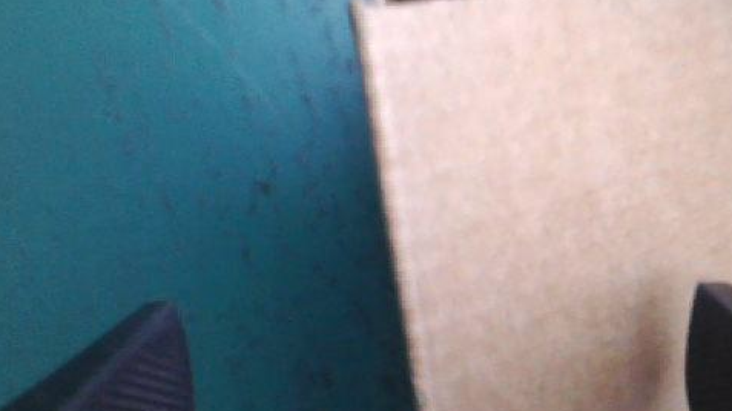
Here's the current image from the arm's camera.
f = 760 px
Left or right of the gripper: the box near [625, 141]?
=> right
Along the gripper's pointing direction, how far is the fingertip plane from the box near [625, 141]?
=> roughly 0.009 metres
